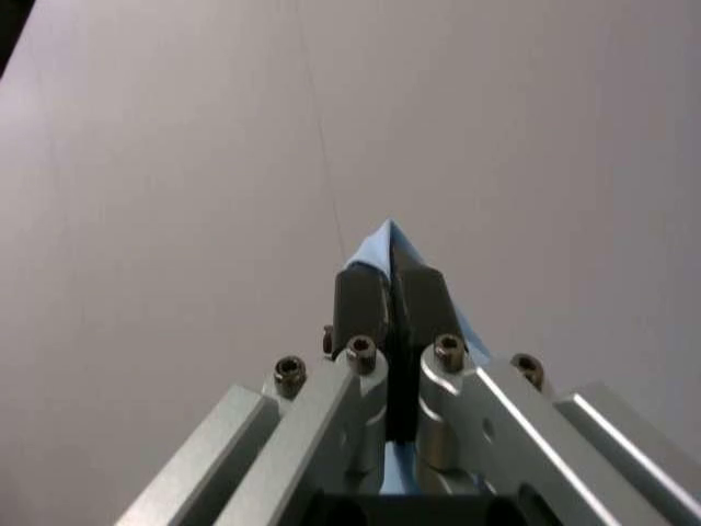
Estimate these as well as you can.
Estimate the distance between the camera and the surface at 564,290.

42.2 centimeters

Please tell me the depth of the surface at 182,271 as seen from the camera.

87.4 centimeters

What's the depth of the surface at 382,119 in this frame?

54.2 centimeters

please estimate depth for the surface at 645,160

36.7 centimeters

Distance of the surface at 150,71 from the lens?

87.9 centimeters

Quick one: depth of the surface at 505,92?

44.0 centimeters

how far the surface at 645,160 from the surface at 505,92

15.8 centimeters

